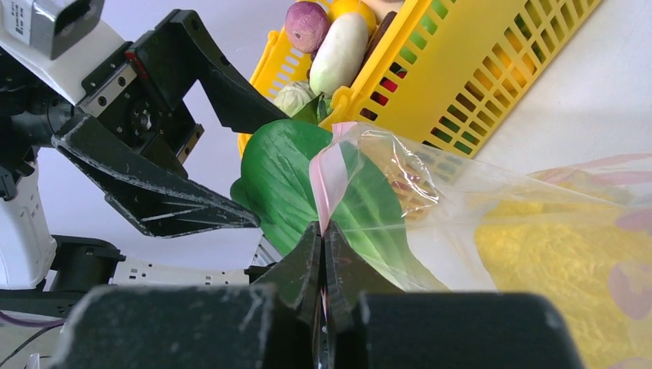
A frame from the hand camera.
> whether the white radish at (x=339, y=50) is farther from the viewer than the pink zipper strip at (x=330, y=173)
Yes
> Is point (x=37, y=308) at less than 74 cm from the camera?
Yes
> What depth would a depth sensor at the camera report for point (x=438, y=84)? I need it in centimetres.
33.9 cm
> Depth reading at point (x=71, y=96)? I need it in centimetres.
19.0 cm
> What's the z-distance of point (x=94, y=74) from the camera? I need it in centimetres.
19.7 cm
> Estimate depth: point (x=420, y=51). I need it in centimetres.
30.7 cm
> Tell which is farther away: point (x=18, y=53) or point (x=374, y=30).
Point (x=374, y=30)
